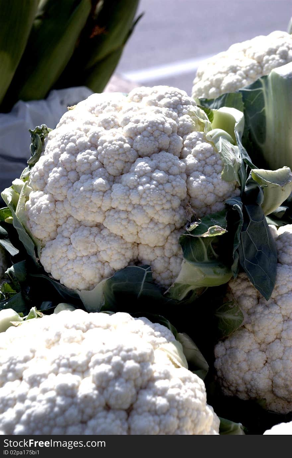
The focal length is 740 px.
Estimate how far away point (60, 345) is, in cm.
49.6
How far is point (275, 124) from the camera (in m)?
0.638
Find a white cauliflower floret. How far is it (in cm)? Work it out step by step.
Pixel: (122, 185)
Endpoints: (45, 269), (197, 108)
Apparent span = √((197 - 45)² + (269 - 108)²) = 221 px
True span ≈ 17.0 cm
Distance = focal length × true span / apparent span = 740 × 17.0 / 221 = 56.9 cm
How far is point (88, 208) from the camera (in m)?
0.561
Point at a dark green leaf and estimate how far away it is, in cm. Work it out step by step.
Pixel: (254, 240)
Endpoints: (249, 176), (266, 298)
Apparent span = √((266 - 249)² + (298 - 176)²) = 123 px
True span ≈ 9.5 cm
Distance = focal length × true span / apparent span = 740 × 9.5 / 123 = 57.2 cm
